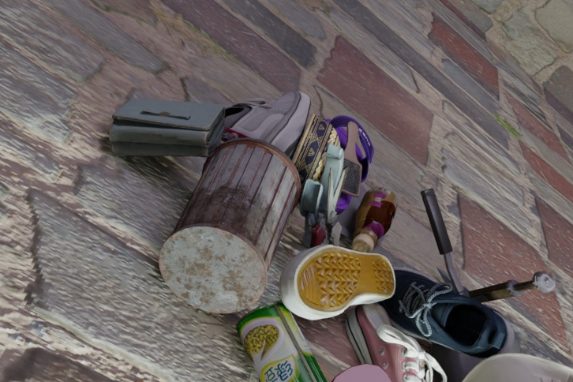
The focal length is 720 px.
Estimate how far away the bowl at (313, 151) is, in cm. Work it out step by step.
Edge pixels: (327, 120), (301, 180)
Real span parallel to the image plane ~ 9.6 cm
Apparent span = sqrt((327 - 301)**2 + (180 - 120)**2) = 65 px
Distance from the camera = focal length * real span / apparent span = 720 * 9.6 / 65 = 106.3 cm
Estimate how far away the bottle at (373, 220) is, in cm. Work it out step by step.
Edge pixels: (384, 189), (361, 252)
Real span parallel to the image plane ~ 10.6 cm
Apparent span = sqrt((384 - 361)**2 + (252 - 189)**2) = 67 px
Distance from the camera = focal length * real span / apparent span = 720 * 10.6 / 67 = 113.9 cm
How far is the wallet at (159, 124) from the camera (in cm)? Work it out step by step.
Edge pixels: (110, 126), (223, 129)
Real span parallel to the image plane ~ 14.3 cm
Apparent span = sqrt((223 - 110)**2 + (129 - 126)**2) = 113 px
Distance from the camera = focal length * real span / apparent span = 720 * 14.3 / 113 = 91.1 cm
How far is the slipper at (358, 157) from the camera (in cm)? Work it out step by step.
Edge pixels: (335, 116), (342, 211)
Real span parallel to the image plane ~ 15.9 cm
Apparent span = sqrt((342 - 335)**2 + (211 - 116)**2) = 95 px
Distance from the camera = focal length * real span / apparent span = 720 * 15.9 / 95 = 120.5 cm
